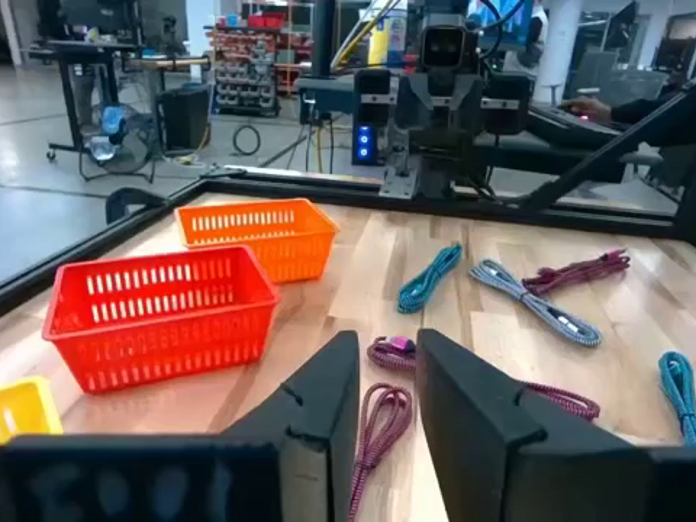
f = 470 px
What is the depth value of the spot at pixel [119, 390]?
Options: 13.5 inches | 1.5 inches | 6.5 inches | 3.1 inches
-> 13.5 inches
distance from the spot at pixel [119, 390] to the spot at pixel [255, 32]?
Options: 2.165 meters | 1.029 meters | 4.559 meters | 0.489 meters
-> 4.559 meters
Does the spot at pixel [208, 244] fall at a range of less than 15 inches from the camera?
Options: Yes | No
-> No
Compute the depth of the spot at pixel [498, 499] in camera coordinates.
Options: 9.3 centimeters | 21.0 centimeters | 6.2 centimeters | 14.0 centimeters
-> 6.2 centimeters
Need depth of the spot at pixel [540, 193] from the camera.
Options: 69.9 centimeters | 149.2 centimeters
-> 69.9 centimeters
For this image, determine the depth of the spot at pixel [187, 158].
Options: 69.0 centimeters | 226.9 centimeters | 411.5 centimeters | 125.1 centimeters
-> 411.5 centimeters
